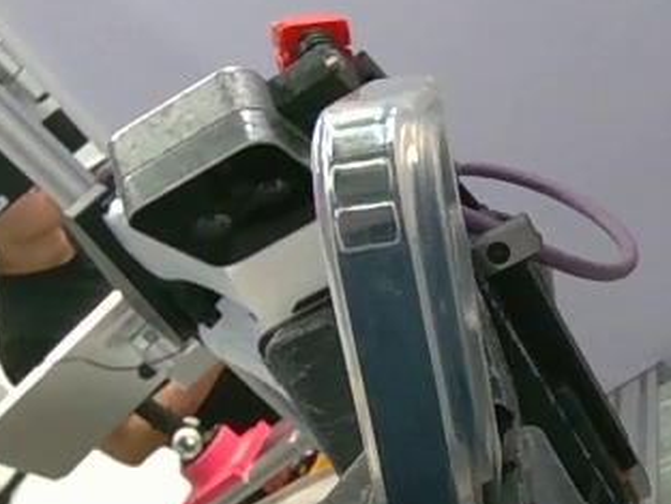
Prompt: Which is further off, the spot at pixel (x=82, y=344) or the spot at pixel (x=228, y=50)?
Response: Comparing the spot at pixel (x=228, y=50) and the spot at pixel (x=82, y=344), the more distant object is the spot at pixel (x=82, y=344).

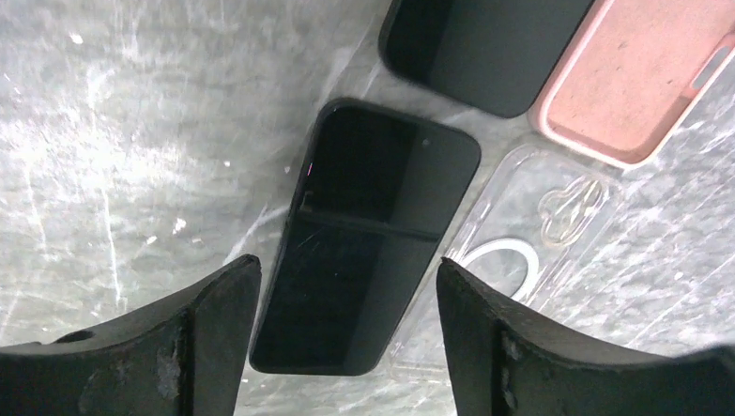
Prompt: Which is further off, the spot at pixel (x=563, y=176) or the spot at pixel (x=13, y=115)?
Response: Comparing the spot at pixel (x=13, y=115) and the spot at pixel (x=563, y=176), the more distant object is the spot at pixel (x=563, y=176).

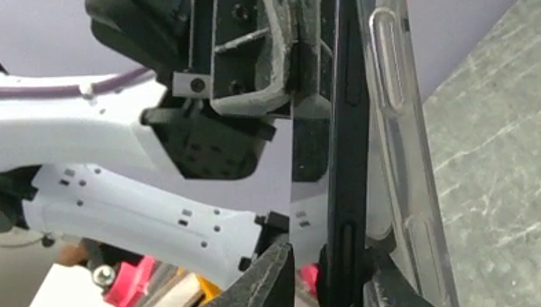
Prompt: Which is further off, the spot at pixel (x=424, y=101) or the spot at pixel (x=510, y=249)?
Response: Comparing the spot at pixel (x=510, y=249) and the spot at pixel (x=424, y=101), the more distant object is the spot at pixel (x=424, y=101).

